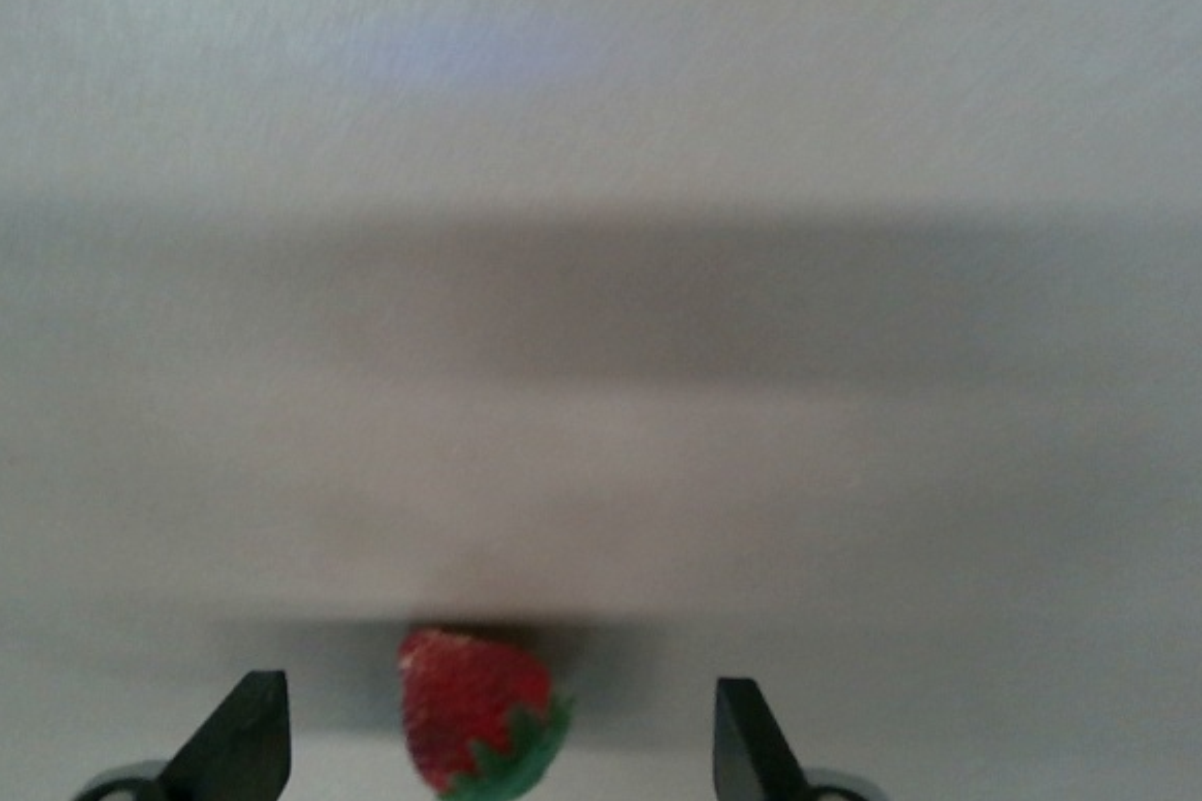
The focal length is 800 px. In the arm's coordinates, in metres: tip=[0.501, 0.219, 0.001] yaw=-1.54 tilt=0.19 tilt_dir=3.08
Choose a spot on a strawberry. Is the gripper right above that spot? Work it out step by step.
Strawberry: at (484, 715)
Where the gripper would land: (508, 698)
Error right in the image ≈ -0.003 m
Error up in the image ≈ 0.007 m, ignoring height (the point only appears below the landing spot because of the viewpoint)
Image right, in the arm's axes = (cos(yaw), sin(yaw)) = (cos(-1.54), sin(-1.54)) = (0.031, -1.000)
Image up, in the arm's axes = (-sin(yaw), cos(yaw)) = (1.000, 0.031)
Move = error right × image right + error up × image up = -0.003 × (0.031, -1.000) + 0.007 × (1.000, 0.031) = (0.007, 0.003) m
Goal = tip + move = (0.501, 0.219) + (0.007, 0.003) = (0.508, 0.222) m
Length of the move = √(0.007² + 0.003²) = 0.008 m
Lined up (within 0.02 m)? 0.008 < 0.02, so yes
